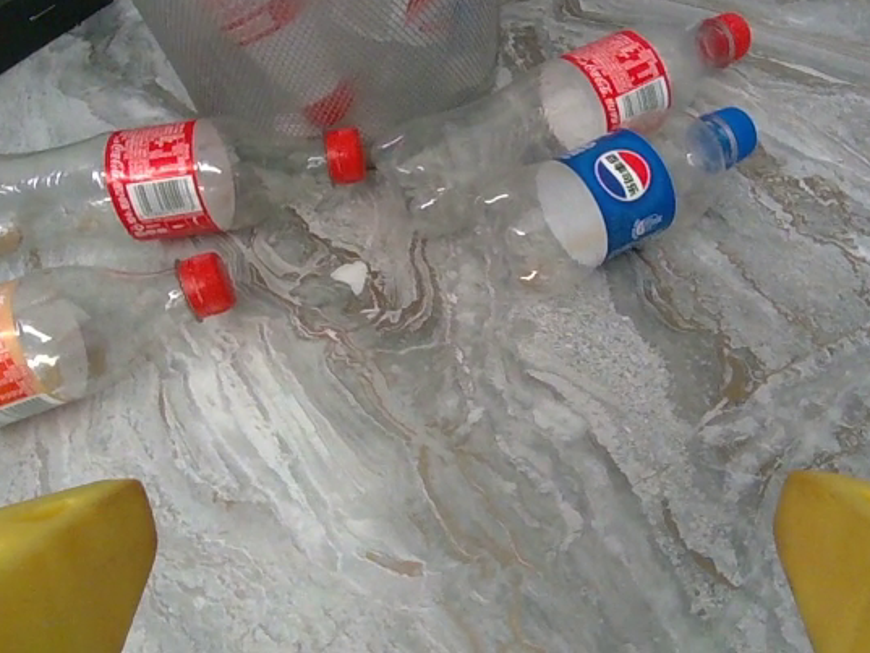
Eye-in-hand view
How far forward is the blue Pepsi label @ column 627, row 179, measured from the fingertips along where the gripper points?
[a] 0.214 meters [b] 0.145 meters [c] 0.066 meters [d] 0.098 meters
a
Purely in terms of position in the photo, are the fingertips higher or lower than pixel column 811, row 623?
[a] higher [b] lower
a
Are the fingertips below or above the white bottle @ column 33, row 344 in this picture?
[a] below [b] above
a
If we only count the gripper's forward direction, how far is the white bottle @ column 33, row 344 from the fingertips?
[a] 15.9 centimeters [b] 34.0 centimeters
a
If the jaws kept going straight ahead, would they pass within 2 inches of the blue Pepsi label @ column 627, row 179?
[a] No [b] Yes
a
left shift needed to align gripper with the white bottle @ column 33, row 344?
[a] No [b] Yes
b
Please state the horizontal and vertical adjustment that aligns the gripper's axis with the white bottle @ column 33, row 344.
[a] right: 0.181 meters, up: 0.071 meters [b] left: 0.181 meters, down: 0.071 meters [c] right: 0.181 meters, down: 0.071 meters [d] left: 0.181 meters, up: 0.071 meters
b
